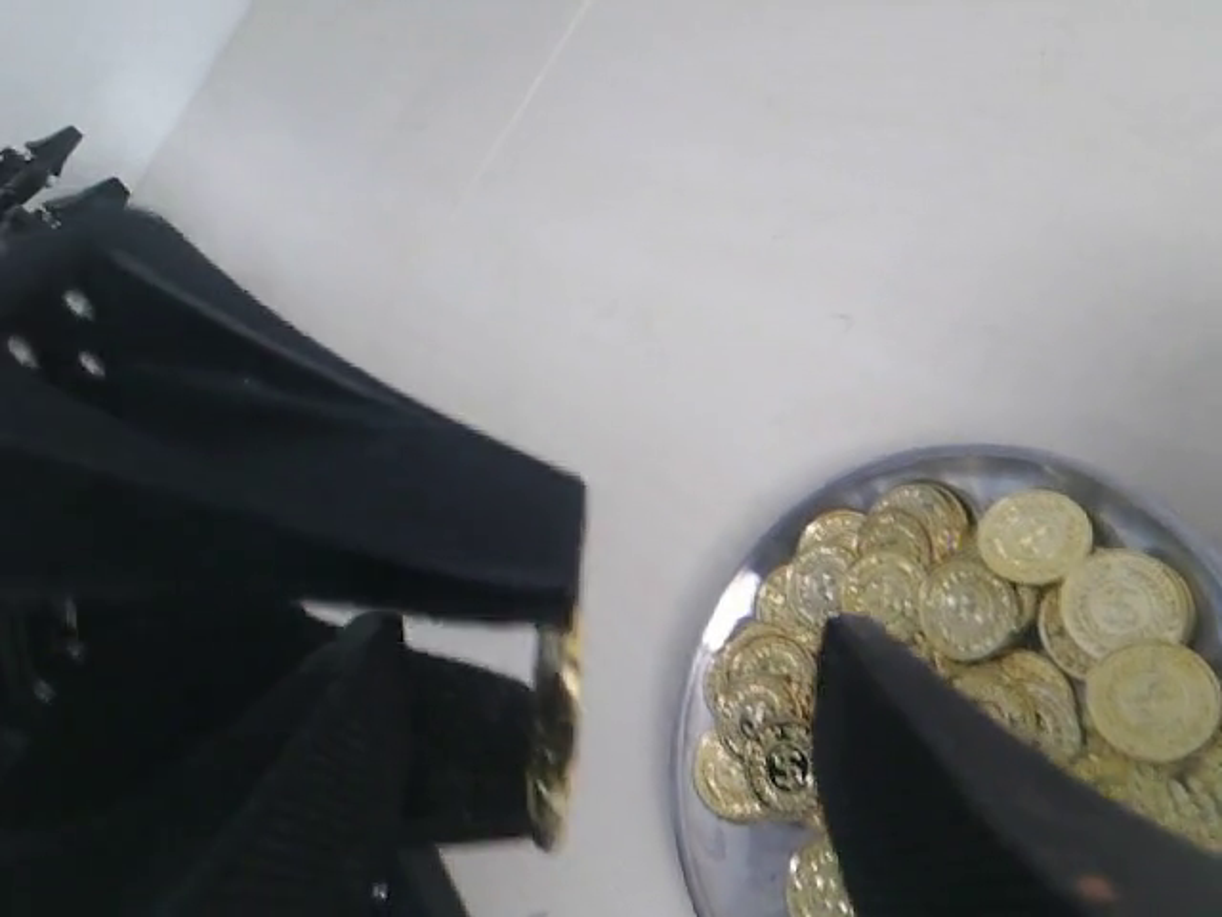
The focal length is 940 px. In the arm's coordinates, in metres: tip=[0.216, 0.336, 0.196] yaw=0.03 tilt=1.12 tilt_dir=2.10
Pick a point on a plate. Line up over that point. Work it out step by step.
Plate: at (736, 864)
Where the gripper would land: (1169, 859)
Error right in the picture ≈ -0.138 m
Error up in the picture ≈ 0.009 m
Picture right, in the arm's axes = (cos(yaw), sin(yaw)) = (cos(0.03), sin(0.03)) = (1.000, 0.030)
Picture up, in the arm's axes = (-sin(yaw), cos(yaw)) = (-0.030, 1.000)
Move = error right × picture right + error up × picture up = -0.138 × (1.000, 0.030) + 0.009 × (-0.030, 1.000) = (-0.138, 0.005) m
Goal = tip + move = (0.216, 0.336) + (-0.138, 0.005) = (0.078, 0.341) m
Length of the move = √((-0.138)² + 0.005²) = 0.138 m
Lined up to begin with (within 0.02 m)? 0.138 ≥ 0.02, so no
